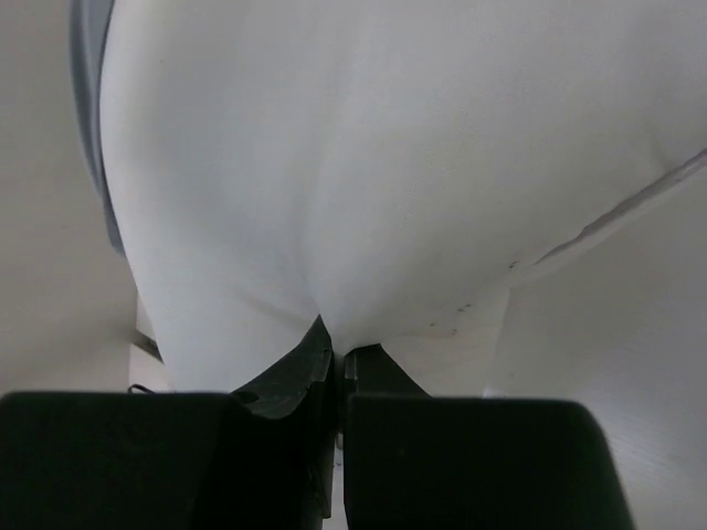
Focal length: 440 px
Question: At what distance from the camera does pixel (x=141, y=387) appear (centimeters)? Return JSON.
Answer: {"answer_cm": 75.0}

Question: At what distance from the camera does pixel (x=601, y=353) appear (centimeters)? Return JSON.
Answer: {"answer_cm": 26.3}

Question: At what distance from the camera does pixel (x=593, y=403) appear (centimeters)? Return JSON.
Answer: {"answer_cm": 26.6}

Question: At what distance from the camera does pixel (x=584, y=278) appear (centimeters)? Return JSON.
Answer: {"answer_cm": 27.0}

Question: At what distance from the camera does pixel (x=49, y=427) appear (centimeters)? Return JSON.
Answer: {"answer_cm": 3.2}

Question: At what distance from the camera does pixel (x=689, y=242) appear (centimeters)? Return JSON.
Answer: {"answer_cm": 23.3}

